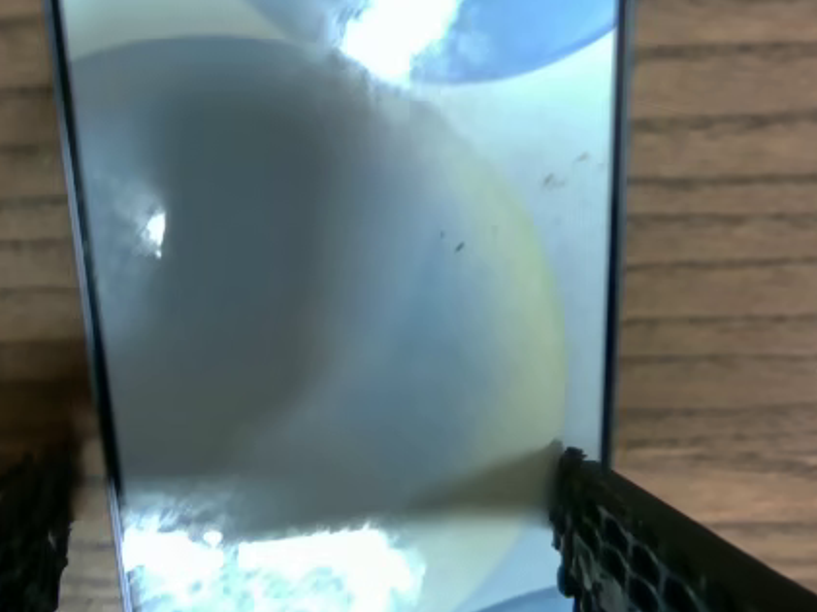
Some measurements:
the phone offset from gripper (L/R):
0.004 m right
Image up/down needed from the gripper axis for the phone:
Up
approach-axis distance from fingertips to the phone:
0.014 m
